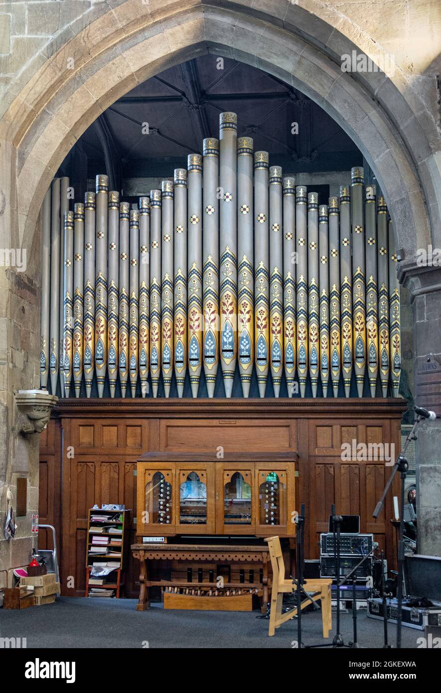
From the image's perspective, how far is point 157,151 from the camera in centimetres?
1449

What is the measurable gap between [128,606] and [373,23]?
7.15m

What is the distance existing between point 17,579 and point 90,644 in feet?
7.21

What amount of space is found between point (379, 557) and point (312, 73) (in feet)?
19.1

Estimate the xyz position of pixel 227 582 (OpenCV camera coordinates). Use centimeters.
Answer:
(9, 284, 1049)

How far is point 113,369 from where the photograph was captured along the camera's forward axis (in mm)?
11477

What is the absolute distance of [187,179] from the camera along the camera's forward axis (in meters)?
11.8

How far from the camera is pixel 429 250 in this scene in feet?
29.6

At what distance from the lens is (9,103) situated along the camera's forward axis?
961 cm

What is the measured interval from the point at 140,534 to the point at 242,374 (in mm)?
2389

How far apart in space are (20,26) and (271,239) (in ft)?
13.1

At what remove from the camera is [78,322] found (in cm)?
1166

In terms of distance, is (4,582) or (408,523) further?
(408,523)

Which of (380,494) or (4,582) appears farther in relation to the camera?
(380,494)

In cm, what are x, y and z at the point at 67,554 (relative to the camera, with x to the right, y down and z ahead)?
(-204, 276, 1157)

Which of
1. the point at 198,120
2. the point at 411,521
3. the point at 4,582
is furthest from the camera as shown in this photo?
the point at 198,120

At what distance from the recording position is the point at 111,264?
11.7 metres

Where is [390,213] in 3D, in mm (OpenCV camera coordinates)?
(1852, -1443, 9453)

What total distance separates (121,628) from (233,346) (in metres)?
3.95

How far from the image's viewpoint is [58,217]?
39.5 feet

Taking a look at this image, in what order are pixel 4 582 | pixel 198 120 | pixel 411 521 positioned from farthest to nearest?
pixel 198 120
pixel 411 521
pixel 4 582

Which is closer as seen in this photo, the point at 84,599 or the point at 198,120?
the point at 84,599

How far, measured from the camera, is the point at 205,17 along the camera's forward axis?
10031 mm
